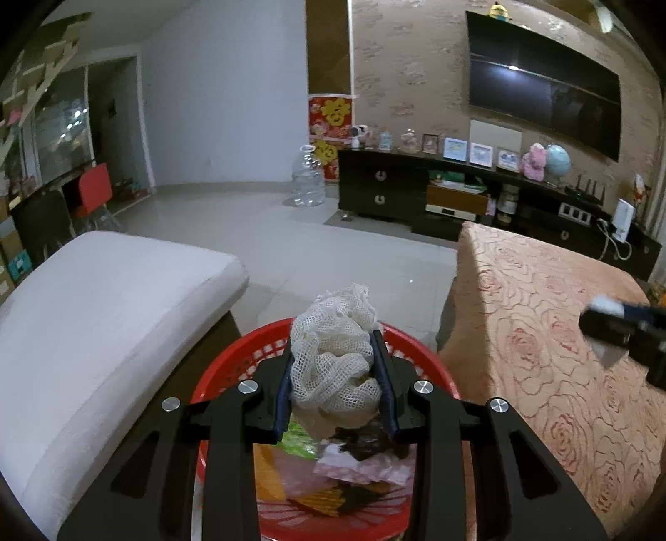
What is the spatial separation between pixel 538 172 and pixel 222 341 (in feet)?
5.151

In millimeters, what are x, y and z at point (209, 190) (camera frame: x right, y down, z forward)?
(-1280, -899, 2347)

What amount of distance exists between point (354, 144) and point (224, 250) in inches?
37.69

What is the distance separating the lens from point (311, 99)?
154.9 centimetres

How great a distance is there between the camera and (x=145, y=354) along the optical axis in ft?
0.853

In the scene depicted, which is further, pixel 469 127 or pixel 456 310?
pixel 469 127

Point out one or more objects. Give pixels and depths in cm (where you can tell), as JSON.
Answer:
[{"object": "large water bottle", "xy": [308, 179]}, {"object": "black TV cabinet", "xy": [458, 196], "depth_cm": 125.0}, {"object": "red trash basket", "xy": [420, 358], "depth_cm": 21.4}, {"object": "table", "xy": [553, 325]}, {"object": "white cushioned seat", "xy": [95, 304]}]

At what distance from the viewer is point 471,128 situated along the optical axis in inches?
50.63

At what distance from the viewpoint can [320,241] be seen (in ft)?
4.494

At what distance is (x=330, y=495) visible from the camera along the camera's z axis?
0.695ft

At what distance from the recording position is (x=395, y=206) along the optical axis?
1.387 m

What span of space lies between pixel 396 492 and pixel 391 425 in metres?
0.194

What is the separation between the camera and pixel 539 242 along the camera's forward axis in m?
0.522

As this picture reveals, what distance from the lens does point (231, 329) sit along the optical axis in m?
0.474

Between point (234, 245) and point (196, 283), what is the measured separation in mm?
1089

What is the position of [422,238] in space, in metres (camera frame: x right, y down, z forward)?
(0.504, -0.216, 1.379)

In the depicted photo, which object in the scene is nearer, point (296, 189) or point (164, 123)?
point (296, 189)

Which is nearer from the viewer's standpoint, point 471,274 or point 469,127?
point 471,274
